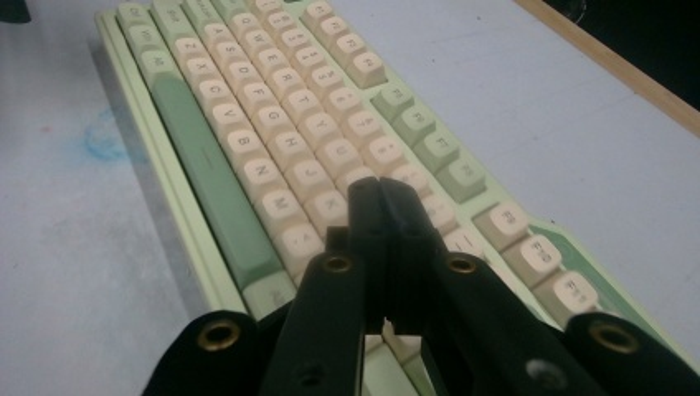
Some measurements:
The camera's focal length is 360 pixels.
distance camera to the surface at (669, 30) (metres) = 1.307
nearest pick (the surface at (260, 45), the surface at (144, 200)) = surface at (144, 200)
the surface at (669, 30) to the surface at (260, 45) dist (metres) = 1.728
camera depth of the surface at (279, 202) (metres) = 0.149
